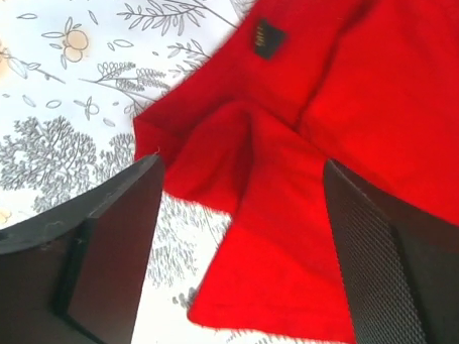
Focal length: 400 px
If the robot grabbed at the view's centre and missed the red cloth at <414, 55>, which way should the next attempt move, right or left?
right
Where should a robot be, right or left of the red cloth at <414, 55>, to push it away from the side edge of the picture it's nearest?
right
